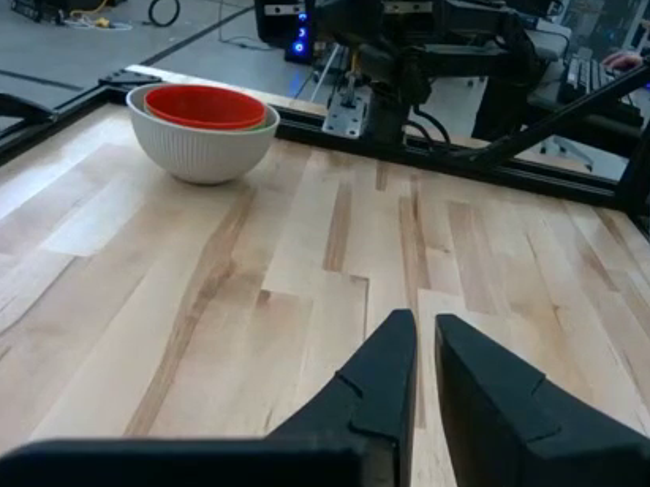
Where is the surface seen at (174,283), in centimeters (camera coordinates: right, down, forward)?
(-11.5, 3.1, 41.0)

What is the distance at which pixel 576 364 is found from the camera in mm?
398

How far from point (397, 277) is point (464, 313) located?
0.07m

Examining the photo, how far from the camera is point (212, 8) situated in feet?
16.90

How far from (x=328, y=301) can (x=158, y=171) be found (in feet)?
0.84

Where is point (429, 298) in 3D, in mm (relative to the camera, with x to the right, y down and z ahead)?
(92, 48, 444)

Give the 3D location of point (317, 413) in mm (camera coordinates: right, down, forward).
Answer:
(-1, 21, 64)

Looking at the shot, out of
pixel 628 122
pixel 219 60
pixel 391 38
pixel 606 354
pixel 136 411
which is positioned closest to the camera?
pixel 136 411

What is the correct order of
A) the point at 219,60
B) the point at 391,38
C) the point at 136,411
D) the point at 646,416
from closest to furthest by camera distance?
the point at 136,411
the point at 646,416
the point at 391,38
the point at 219,60

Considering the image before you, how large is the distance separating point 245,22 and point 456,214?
4936 millimetres

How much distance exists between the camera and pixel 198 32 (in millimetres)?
4502

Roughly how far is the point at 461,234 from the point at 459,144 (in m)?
0.27

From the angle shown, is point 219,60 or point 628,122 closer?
point 628,122

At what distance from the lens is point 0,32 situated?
3.76 metres

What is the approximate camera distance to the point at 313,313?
405mm

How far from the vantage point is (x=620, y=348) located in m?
0.42

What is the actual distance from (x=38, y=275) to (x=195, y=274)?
0.355ft

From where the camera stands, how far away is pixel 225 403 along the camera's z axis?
321mm

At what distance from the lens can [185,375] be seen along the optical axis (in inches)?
13.22

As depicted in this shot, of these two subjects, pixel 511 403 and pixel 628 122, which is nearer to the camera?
pixel 511 403

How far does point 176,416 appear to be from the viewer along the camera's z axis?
309 millimetres

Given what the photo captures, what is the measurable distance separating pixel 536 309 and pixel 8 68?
3.63 meters

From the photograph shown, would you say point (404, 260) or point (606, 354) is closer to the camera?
point (606, 354)
